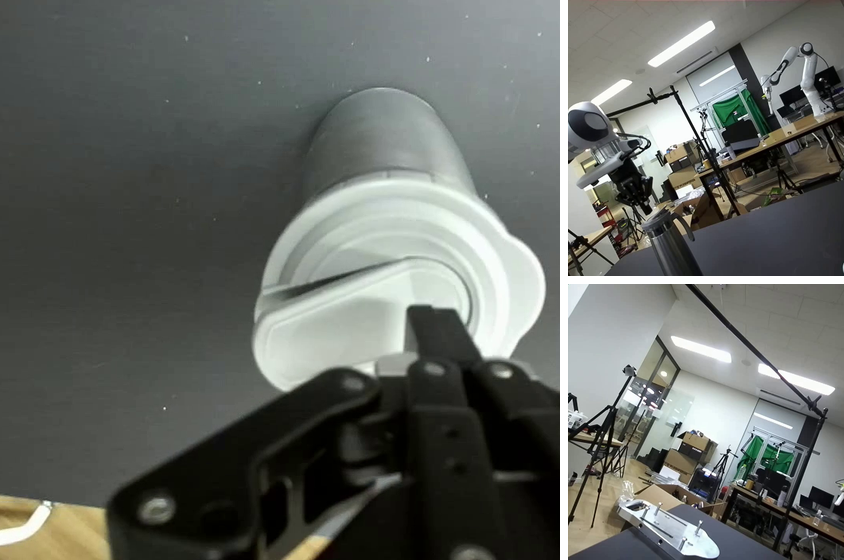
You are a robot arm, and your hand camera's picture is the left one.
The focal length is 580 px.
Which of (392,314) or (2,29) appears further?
(2,29)

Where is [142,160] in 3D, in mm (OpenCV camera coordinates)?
(-97, -86, 427)

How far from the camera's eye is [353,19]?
368 millimetres

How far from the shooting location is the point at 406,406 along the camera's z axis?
11.7 centimetres

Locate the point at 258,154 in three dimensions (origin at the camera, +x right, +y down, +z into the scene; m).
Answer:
(-0.015, -0.088, 0.413)

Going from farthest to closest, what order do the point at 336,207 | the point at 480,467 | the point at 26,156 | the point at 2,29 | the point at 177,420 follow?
the point at 177,420 > the point at 26,156 > the point at 2,29 > the point at 336,207 > the point at 480,467

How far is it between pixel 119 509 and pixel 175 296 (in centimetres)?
38.9

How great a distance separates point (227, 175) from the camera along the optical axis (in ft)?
1.388

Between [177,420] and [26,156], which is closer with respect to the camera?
[26,156]

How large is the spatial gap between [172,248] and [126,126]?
9.3 cm

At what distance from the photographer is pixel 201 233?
17.49 inches

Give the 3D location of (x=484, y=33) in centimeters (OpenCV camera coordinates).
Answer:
(12.9, -15.6, 35.9)

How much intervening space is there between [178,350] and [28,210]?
0.511 feet

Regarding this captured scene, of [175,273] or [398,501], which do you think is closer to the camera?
[398,501]

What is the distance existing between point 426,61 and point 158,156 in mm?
196

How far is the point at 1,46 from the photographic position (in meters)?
0.409

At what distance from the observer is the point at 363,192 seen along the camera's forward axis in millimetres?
180

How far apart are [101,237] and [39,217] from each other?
48 millimetres

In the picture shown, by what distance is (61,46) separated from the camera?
403 millimetres

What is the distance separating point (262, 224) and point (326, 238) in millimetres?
253

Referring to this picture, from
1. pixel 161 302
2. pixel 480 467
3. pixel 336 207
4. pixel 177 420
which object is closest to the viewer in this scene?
pixel 480 467

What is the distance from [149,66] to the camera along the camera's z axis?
399mm

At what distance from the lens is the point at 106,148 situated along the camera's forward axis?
1.403 feet
